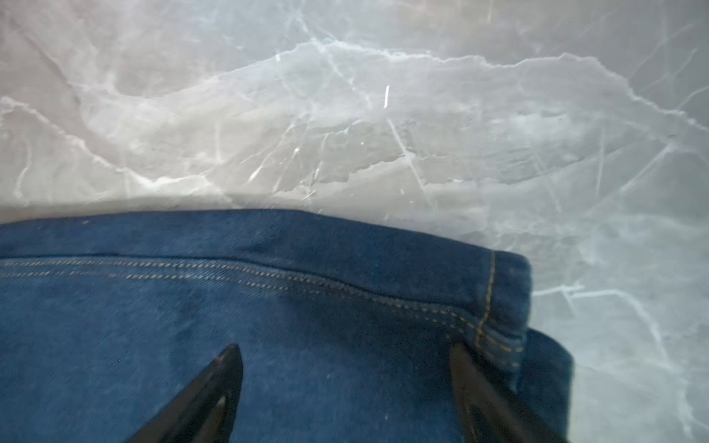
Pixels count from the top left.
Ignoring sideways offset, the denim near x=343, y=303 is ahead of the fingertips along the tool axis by 34 millimeters.
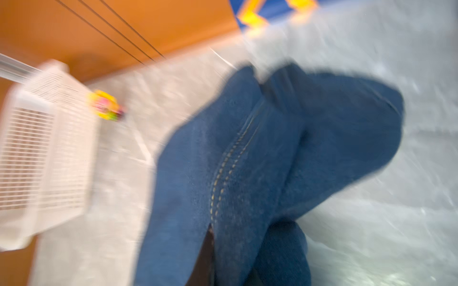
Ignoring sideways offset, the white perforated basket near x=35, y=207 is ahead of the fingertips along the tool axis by 140 millimeters.
